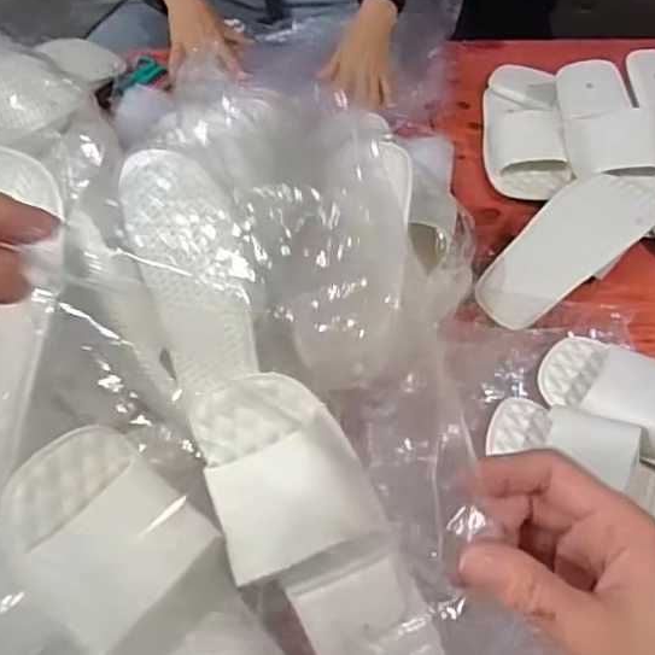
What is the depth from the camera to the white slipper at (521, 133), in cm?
89.5
